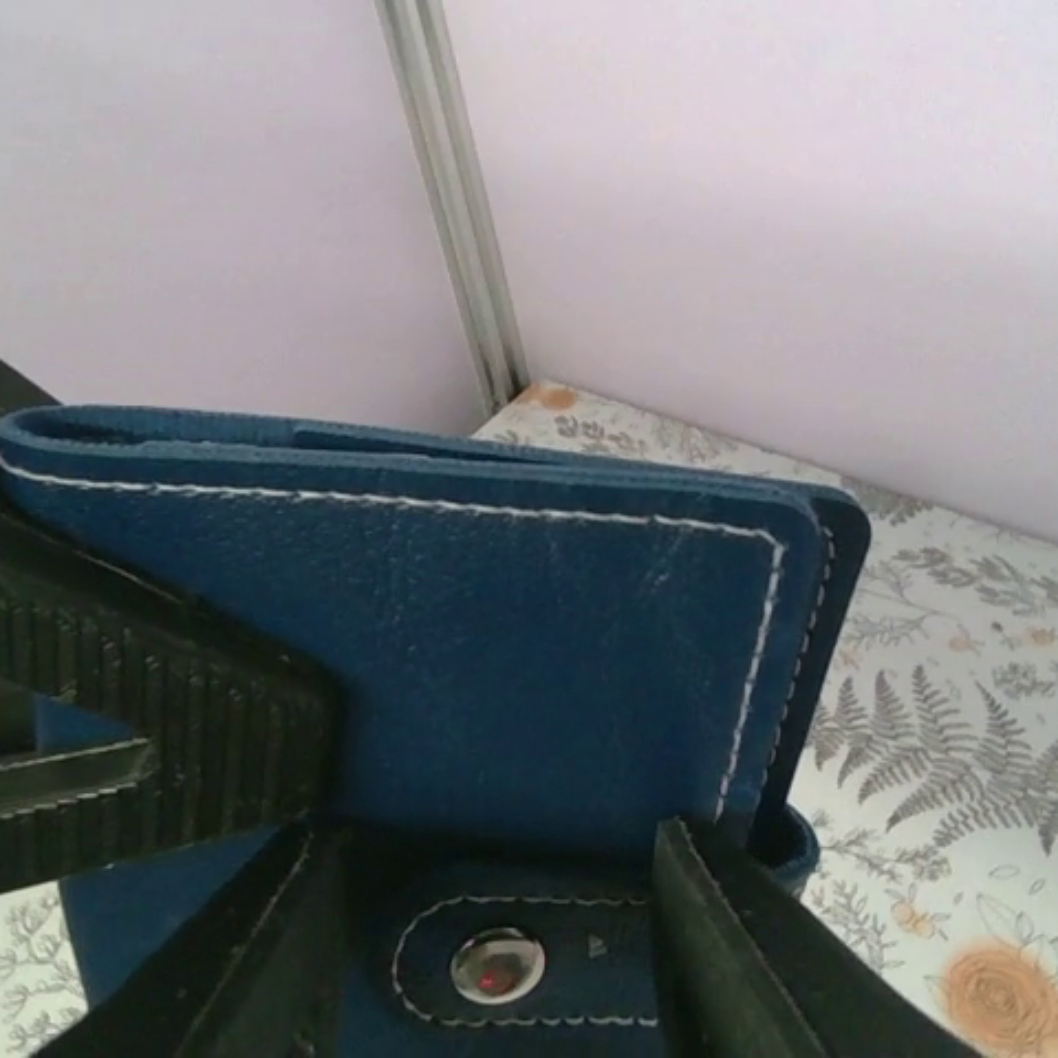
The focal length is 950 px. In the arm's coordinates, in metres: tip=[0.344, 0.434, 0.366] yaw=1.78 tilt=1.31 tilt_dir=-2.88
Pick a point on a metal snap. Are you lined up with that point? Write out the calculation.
Metal snap: at (497, 968)
Going straight down, the gripper lands at: (510, 874)
Error right in the image ~ -0.002 m
Error up in the image ~ -0.007 m
Image right, in the arm's axes = (cos(yaw), sin(yaw)) = (cos(1.78), sin(1.78)) = (-0.208, 0.978)
Image up, in the arm's axes = (-sin(yaw), cos(yaw)) = (-0.978, -0.208)
Move = error right * image right + error up * image up = -0.002 * (-0.208, 0.978) + (-0.007) * (-0.978, -0.208) = (0.007, 0.000) m
Goal = tip + move = (0.344, 0.434) + (0.007, 0.000) = (0.351, 0.434) m
Length of the move = sqrt(0.007**2 + 0.000**2) = 0.007 m
Lined up (within 0.02 m)? 0.007 < 0.02, so yes
